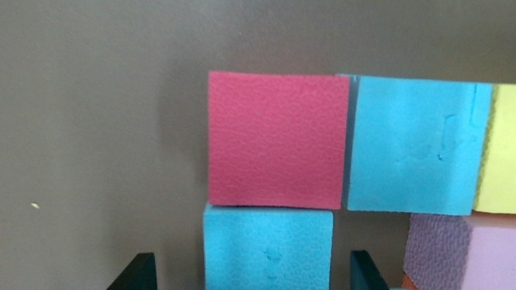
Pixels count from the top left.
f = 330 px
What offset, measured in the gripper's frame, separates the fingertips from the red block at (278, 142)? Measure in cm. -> 1.2 cm to the right, 5.9 cm up and 1.5 cm back
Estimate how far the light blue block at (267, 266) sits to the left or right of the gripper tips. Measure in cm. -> 0.7 cm to the right
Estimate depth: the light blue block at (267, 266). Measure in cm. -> 15.2 cm
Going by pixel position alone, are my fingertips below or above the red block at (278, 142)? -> below
